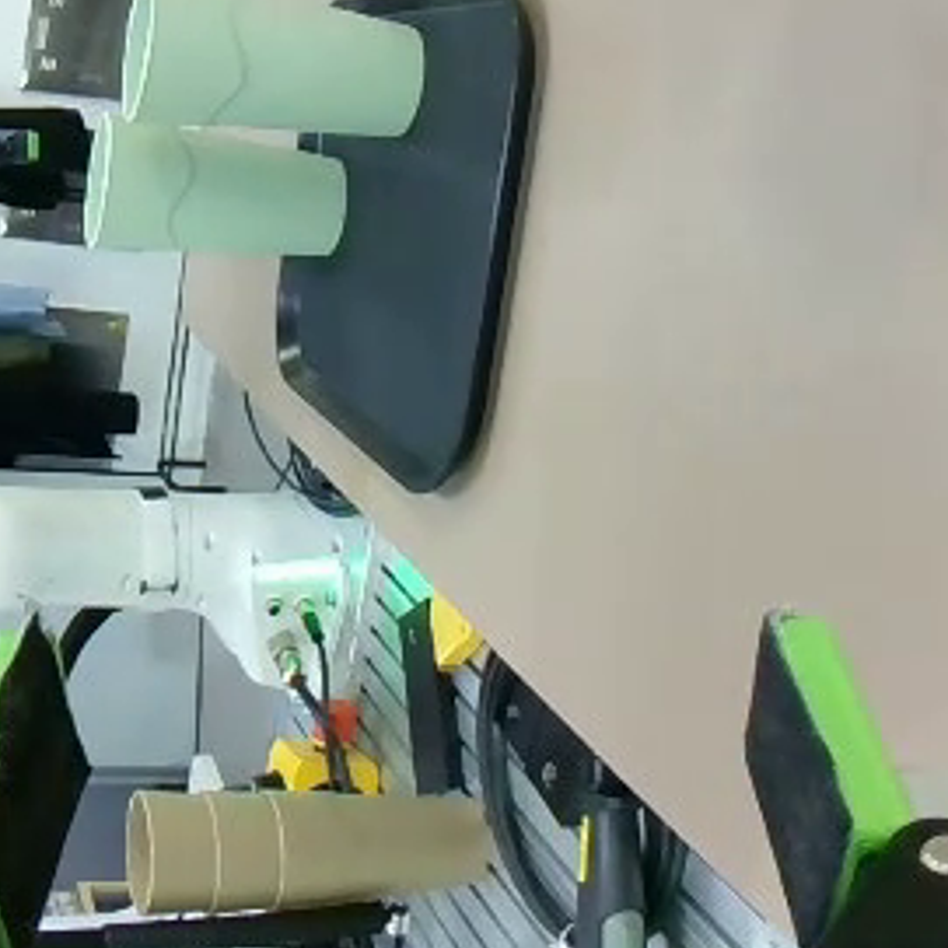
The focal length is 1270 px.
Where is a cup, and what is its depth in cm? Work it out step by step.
Location: (180, 194)
Edges: (88, 179), (340, 221)
Span in the image = sqrt((340 - 88)**2 + (221 - 179)**2) = 255 px
Physical span ~ 16.2 cm
Distance from the camera = focal length * physical span / span in the image = 1270 * 16.2 / 255 = 80.7 cm
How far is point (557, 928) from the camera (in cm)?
73.5
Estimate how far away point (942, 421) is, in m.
0.325
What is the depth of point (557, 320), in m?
0.539
